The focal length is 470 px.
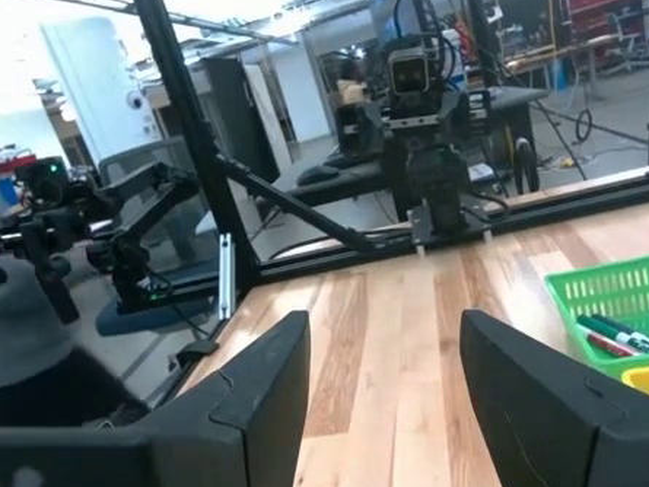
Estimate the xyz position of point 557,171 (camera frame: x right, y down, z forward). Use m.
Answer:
(1.745, -0.540, 3.473)

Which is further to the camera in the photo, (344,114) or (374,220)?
(374,220)

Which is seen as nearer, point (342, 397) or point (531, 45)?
point (342, 397)

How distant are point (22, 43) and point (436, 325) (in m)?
4.611

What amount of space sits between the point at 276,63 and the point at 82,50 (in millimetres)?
1640

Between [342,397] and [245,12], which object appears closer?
[342,397]

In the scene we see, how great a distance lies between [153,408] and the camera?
0.555 meters

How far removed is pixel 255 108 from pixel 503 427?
4.859 m

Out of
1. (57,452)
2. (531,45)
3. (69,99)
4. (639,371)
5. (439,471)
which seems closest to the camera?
(57,452)

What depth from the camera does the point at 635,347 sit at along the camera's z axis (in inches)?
15.29

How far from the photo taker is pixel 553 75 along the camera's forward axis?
4402 mm

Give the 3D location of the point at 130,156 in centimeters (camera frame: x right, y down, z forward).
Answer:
(-91.2, -40.9, 225.7)

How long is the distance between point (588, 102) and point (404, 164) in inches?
175.32

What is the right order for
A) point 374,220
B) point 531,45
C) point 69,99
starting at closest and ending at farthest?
point 374,220, point 69,99, point 531,45

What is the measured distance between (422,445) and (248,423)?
357 mm

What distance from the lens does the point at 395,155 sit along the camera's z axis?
712mm

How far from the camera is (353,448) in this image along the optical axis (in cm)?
39.8

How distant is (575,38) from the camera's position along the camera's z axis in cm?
424.9

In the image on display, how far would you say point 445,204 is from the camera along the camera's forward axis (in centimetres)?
74.4

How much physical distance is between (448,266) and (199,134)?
1.457ft

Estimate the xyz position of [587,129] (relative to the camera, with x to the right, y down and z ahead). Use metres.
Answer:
(2.326, -1.015, 4.100)

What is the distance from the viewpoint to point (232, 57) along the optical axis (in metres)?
4.468

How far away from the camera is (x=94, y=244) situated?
0.868m
